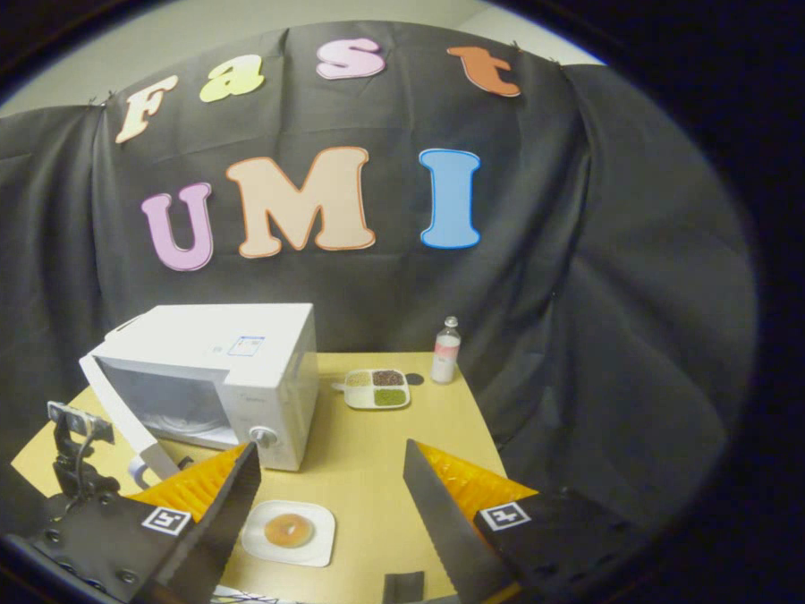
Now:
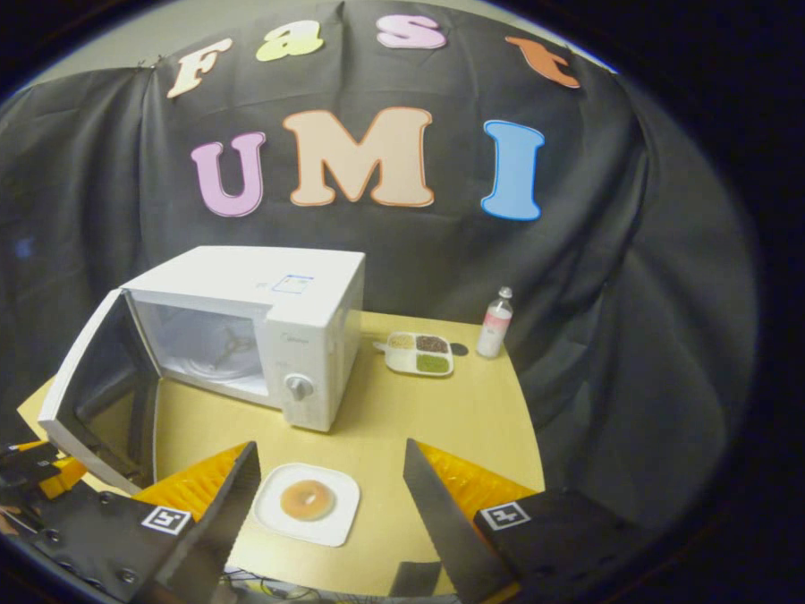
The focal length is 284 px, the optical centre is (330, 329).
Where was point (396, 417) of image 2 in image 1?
[361, 450]
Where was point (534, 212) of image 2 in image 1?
[474, 238]
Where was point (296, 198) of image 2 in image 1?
[245, 250]
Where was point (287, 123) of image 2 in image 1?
[230, 172]
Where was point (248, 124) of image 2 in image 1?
[194, 174]
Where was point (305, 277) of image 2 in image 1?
[257, 338]
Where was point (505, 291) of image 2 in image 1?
[451, 320]
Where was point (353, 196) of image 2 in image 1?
[298, 244]
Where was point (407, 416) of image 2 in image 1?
[371, 448]
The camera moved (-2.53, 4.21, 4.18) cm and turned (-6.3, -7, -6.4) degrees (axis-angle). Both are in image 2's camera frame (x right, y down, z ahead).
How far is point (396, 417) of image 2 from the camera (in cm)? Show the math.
Same point in image 1: (361, 450)
Lens distortion: too large to triangulate
Depth by eye ≈ 48.5 cm
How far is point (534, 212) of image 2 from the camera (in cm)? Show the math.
Same point in image 1: (474, 238)
Lens distortion: too large to triangulate
Depth by eye ≈ 49.9 cm
